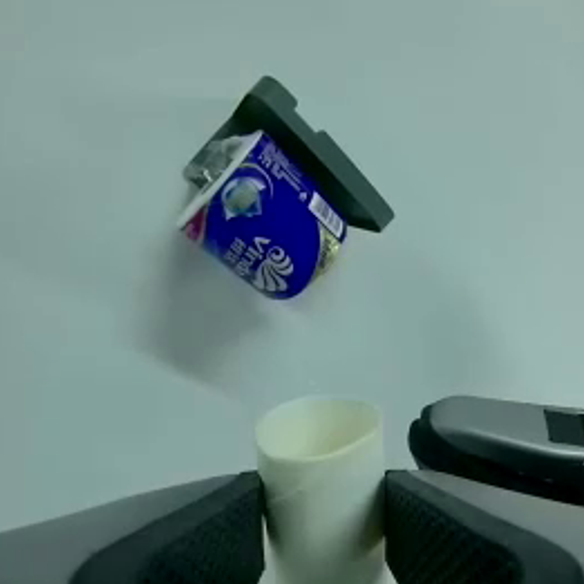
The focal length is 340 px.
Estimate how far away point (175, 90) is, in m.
0.28
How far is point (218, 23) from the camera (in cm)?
26.5
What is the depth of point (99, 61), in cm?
23.9
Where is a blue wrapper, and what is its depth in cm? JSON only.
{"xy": [258, 218], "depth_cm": 22.2}
